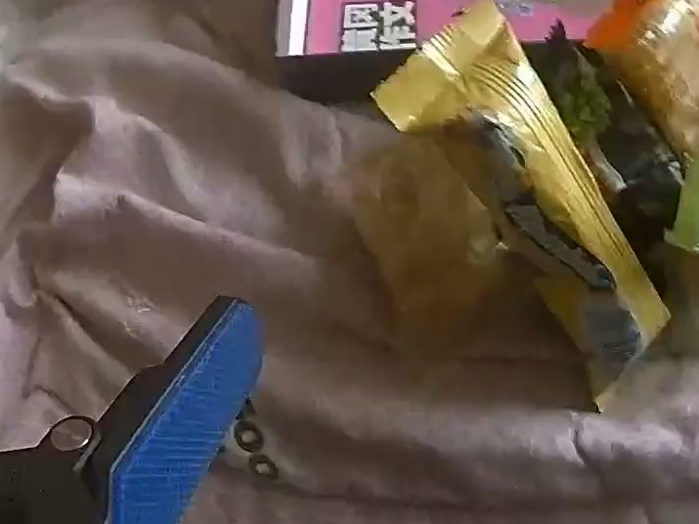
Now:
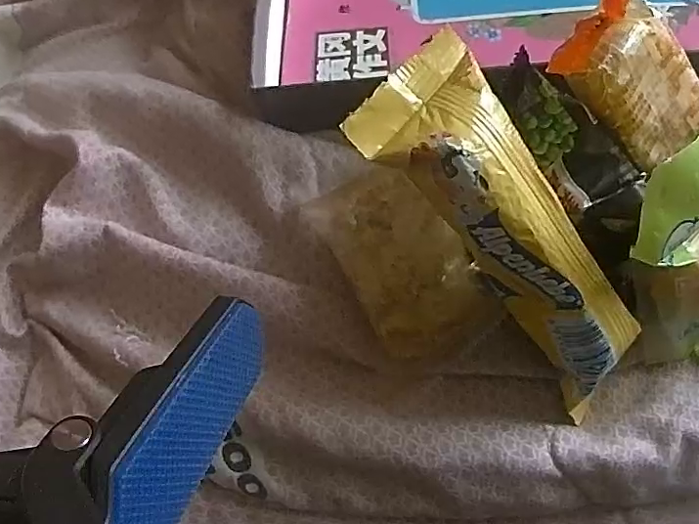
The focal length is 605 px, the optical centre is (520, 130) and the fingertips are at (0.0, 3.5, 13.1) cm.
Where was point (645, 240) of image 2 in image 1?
[683, 223]
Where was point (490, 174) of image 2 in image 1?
[527, 149]
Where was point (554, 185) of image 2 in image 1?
[589, 164]
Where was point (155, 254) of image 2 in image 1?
[171, 225]
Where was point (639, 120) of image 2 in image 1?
[676, 101]
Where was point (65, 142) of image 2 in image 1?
[81, 109]
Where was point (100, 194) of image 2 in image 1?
[115, 162]
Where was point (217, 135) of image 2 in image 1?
[240, 104]
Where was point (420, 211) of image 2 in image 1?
[449, 186]
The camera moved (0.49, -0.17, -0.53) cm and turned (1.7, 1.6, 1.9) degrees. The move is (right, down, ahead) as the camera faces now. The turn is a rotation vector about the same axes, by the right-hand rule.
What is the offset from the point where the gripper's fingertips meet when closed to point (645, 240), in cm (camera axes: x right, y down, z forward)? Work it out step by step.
Same point in image 1: (683, 223)
Lens distortion: too large to triangulate
Estimated depth ≈ 14.4 cm
Right of the camera = (x - centre x) * depth / focal length = (645 - 520) * 14.4 / 605 = 3.0 cm
Down from the camera = (y - centre y) * depth / focal length = (240 - 130) * 14.4 / 605 = 2.6 cm
From the fingertips = (right, down, depth) - fingertips = (3.0, 2.6, 14.4) - (0.0, 3.5, 13.1) = (3.0, -0.9, 1.3) cm
Is that point where the fingertips would close? maybe
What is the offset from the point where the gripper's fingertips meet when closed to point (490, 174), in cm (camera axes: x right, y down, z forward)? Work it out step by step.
Same point in image 1: (527, 149)
Lens distortion: small
Without the rotation = (527, 149) rotated by (-1.7, -1.6, -1.9) degrees = (511, 167)
Parallax in x = 511 - 490 = 21 px
Pixels from centre = 511 - 520 = -9 px
Depth = (focal length * move right - pixels from centre * move ahead) / parallax = (605 * 0.49 - (-9) * (-0.53)) / 21 = (296.45 - 4.77) / 21 = 291.68 / 21 = 13.9 cm
Right of the camera = (x - centre x) * depth / focal length = (490 - 520) * 13.9 / 605 = -0.7 cm
Down from the camera = (y - centre y) * depth / focal length = (174 - 130) * 13.9 / 605 = 1.0 cm
From the fingertips = (right, down, depth) - fingertips = (-0.7, 1.0, 13.9) - (0.0, 3.5, 13.1) = (-0.7, -2.5, 0.8) cm
Is that point where the fingertips would close? no
